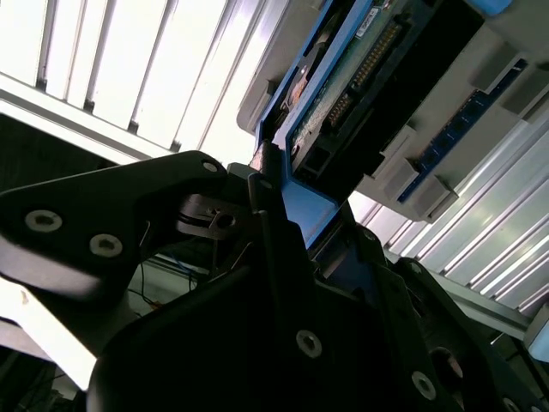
Quick check: how far is the spot at pixel [516, 184] from the spot at pixel [88, 36], in meters?
Approx. 0.394 m
Is the spot at pixel [132, 360] in front of the spot at pixel [379, 293], as seen from the camera? Write 1 for yes and 0 for no.
1
Can you tell how far the spot at pixel [88, 36] is from the camera, in meters?
Approx. 0.261 m
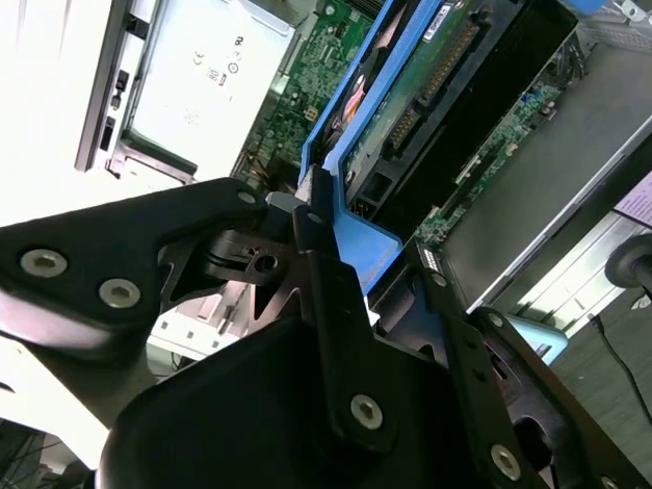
Quick check: how far is the spot at pixel [266, 445] from the spot at pixel [136, 133], in meters?
Approx. 0.285 m
Is the spot at pixel [597, 138] in front of the spot at pixel [444, 217], as seen from the camera? Write 1 for yes and 0 for no.
1
Can you tell how far the spot at pixel [266, 445] is from the camera, in meters?
Approx. 0.062 m
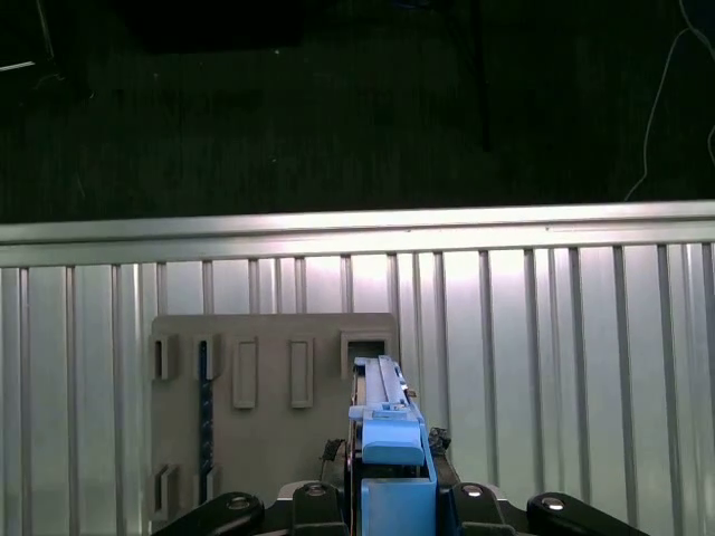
Quick check: how far is the spot at pixel [455, 432] from the spot at pixel [305, 80], in meters?
Approx. 1.066 m
Is the spot at pixel [600, 183] in front of the spot at pixel [464, 346], as seen from the camera? Write 1 for yes and 0 for no.
0
Can you tell how far the spot at pixel [305, 80] is from the camera, in meters?
Approx. 1.188 m
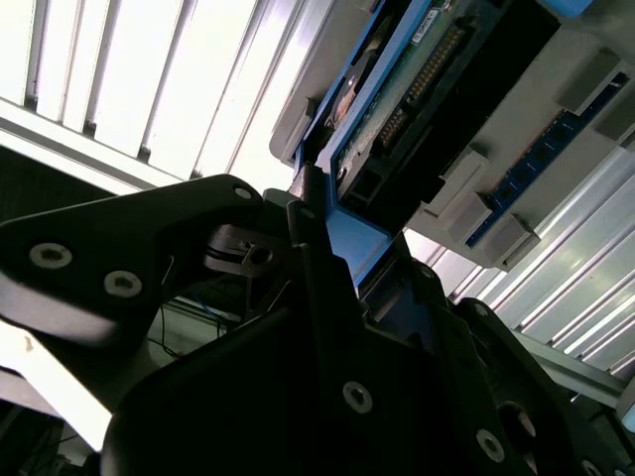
Quick check: how far is the spot at pixel [333, 200] from the spot at pixel [545, 265], in meters?
Approx. 0.267 m
Is the spot at pixel [403, 148] in front of the spot at pixel [598, 198], as seen from the camera? Write 1 for yes and 0 for no.
1
Can you tell how far the spot at pixel [333, 200] is from the camera, in meters?
Approx. 0.133 m
